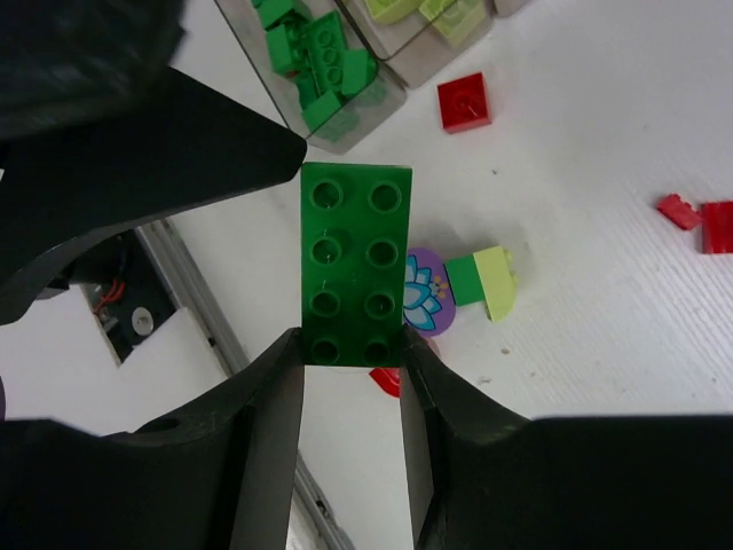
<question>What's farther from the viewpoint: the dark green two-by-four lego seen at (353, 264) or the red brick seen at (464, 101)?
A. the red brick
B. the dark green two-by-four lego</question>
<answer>A</answer>
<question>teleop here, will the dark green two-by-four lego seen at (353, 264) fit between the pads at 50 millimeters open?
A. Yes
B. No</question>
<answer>A</answer>
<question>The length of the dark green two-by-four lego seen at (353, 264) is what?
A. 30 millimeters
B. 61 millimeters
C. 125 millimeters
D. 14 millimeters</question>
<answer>B</answer>
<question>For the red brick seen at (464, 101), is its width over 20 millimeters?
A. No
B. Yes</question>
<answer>B</answer>
